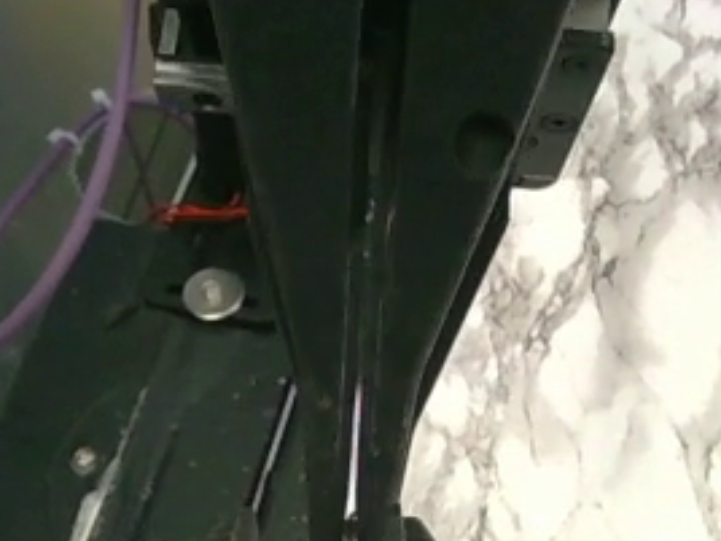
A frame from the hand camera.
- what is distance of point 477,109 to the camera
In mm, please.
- Estimated at 143 mm.
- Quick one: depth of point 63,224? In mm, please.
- Looks like 547 mm.
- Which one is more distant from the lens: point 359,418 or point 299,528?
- It would be point 299,528.
